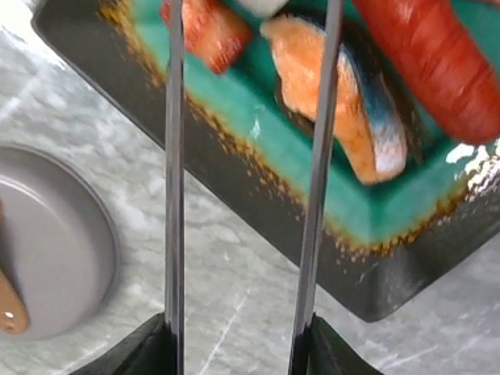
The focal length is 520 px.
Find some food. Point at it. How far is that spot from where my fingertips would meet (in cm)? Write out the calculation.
Where the fingertips would meet: pixel (237, 326), depth ~ 14.9 cm
Food: pixel (217, 34), depth ~ 19.9 cm
Ahead = object depth - fingertip depth = 19.9 - 14.9 = 5.0 cm
Right of the fingertips ~ -0.9 cm
Down from the fingertips ~ -10.6 cm
Straight-line distance = sqrt(ahead**2 + right**2 + down**2) = sqrt(5.0**2 + (-0.9)**2 + (-10.6)**2) = 11.8 cm
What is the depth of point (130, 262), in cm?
28.3
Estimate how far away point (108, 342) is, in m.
0.311
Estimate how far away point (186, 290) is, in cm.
28.8
